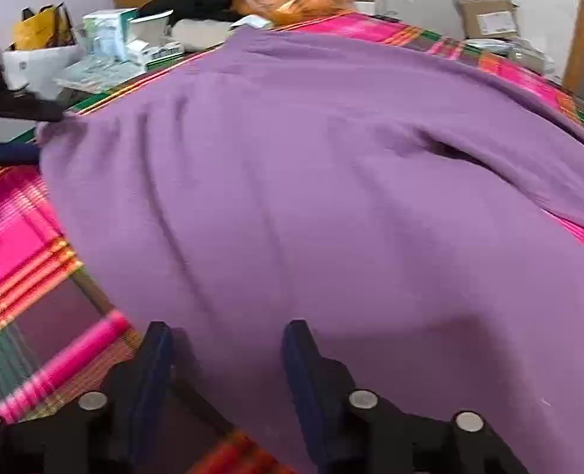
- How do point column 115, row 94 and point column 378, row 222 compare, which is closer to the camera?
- Point column 378, row 222
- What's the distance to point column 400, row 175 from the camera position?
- 19.8 cm
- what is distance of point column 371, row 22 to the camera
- 54.5 cm
